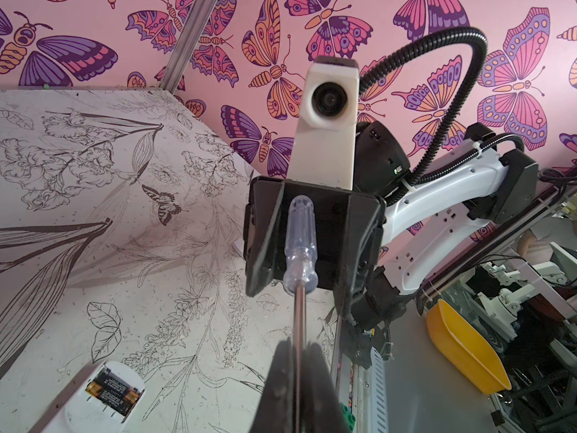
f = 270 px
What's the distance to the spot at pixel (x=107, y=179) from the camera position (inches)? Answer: The distance between the lens and the spot at pixel (x=107, y=179) is 18.5 inches.
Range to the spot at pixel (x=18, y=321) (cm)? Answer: The range from the camera to the spot at pixel (x=18, y=321) is 28.8 centimeters.
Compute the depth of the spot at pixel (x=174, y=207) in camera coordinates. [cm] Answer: Measured from the camera, the spot at pixel (x=174, y=207) is 51.8 centimeters away.
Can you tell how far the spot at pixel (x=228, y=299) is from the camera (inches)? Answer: Looking through the camera, the spot at pixel (x=228, y=299) is about 18.1 inches away.
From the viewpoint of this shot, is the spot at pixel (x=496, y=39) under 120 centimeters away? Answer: Yes.
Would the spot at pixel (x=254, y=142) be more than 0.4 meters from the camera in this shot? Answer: Yes.
